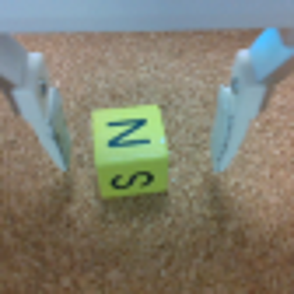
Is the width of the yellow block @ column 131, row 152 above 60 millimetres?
No.
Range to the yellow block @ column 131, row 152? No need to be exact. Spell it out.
One hundred seventy-two millimetres.
